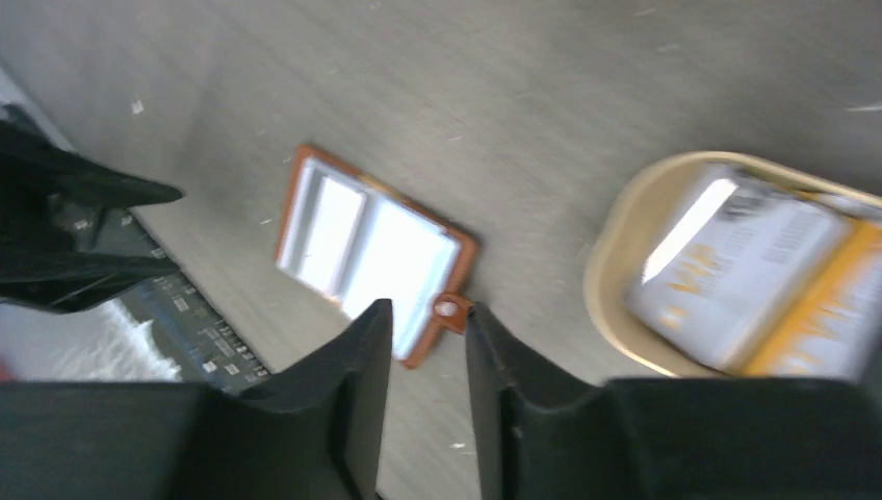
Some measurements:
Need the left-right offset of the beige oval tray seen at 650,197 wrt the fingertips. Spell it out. right: ten centimetres
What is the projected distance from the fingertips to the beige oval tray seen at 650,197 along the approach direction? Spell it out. seven centimetres
